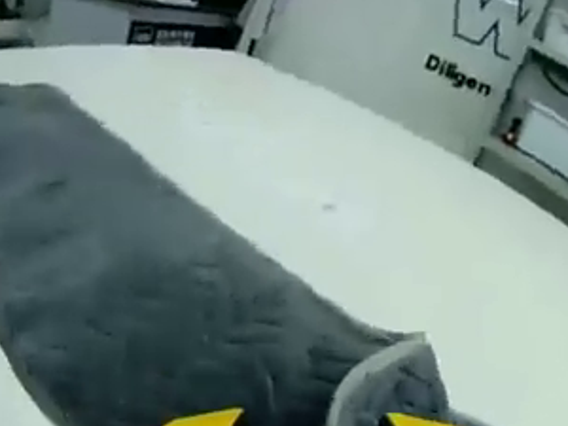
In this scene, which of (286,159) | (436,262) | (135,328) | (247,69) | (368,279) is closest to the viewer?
(135,328)

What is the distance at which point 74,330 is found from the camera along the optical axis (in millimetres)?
185

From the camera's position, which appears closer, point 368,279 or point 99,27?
point 368,279

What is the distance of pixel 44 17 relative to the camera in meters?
4.523

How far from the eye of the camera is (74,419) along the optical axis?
0.144m

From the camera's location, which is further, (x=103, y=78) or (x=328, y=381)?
(x=103, y=78)

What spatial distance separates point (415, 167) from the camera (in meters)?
0.661

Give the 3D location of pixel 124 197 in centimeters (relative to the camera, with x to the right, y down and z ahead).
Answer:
(-12.8, -1.3, 30.3)

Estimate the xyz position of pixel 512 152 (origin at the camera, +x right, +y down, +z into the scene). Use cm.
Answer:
(113.3, -31.7, 175.9)

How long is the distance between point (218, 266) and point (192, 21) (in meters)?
2.499

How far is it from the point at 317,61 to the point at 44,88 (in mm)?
2438

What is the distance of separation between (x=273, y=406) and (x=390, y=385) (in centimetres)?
6.0

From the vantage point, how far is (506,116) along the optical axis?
216.2 cm

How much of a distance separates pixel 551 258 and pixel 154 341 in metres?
0.596

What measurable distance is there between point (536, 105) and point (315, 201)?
191.5 centimetres

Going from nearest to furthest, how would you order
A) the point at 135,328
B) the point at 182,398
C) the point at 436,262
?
the point at 182,398
the point at 135,328
the point at 436,262

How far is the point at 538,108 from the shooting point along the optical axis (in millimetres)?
1731

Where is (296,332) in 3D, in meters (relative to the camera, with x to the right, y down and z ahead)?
(0.007, 0.072, 0.234)

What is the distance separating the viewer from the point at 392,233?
16.34 inches

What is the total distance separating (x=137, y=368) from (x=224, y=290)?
83 millimetres

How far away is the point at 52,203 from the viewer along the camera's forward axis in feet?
0.877

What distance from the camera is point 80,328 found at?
0.617 feet
